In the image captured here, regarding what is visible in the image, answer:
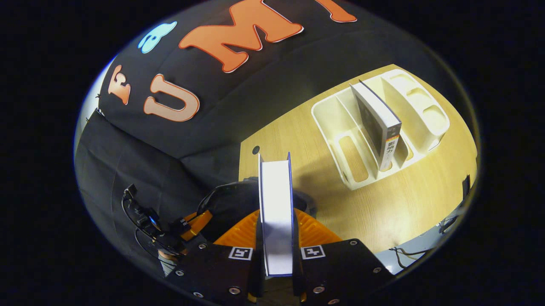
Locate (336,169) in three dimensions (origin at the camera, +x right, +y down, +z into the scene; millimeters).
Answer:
(209, 48, 424)

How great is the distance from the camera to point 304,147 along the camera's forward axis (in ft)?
1.81

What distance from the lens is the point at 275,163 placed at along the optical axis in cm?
14.5

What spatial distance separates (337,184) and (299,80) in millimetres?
507

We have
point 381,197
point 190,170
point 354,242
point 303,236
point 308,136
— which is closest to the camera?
point 354,242

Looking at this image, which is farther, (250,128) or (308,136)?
(250,128)

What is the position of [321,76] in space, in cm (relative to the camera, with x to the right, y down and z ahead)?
(21.8, -41.4, 49.6)

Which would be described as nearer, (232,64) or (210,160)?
(232,64)

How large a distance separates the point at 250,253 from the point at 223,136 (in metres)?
0.82

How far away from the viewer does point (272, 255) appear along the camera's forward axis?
0.11 metres

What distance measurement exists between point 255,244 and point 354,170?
400 mm

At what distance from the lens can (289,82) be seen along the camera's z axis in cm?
52.1

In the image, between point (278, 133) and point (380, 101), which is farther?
point (278, 133)

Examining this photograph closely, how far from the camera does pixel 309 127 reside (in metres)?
0.57

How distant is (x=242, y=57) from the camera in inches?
14.24

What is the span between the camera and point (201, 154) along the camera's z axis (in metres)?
0.91

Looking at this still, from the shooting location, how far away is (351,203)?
341 mm

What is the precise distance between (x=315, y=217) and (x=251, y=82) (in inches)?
24.87

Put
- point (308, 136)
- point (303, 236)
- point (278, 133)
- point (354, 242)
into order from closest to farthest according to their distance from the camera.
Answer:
point (354, 242) < point (303, 236) < point (308, 136) < point (278, 133)

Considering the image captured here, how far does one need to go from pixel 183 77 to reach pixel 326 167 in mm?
690

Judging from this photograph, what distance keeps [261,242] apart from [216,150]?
0.93m

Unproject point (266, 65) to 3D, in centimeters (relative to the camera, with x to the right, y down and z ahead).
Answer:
(-2.9, -40.0, 41.9)

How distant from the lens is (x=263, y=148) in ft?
2.38
